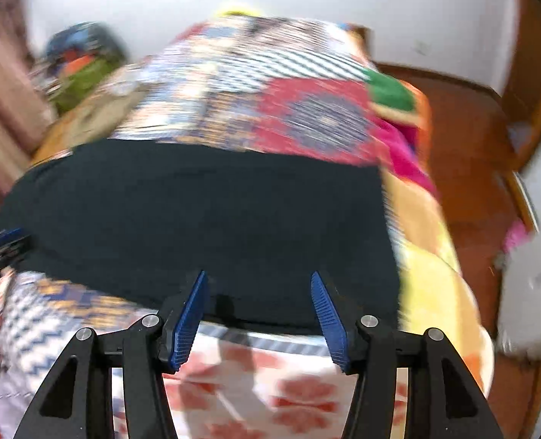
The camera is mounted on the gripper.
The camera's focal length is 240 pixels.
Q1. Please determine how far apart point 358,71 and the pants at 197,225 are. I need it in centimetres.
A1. about 37.0 cm

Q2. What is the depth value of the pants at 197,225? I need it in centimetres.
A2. about 19.8 cm

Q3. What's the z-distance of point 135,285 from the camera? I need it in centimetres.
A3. about 16.2 cm

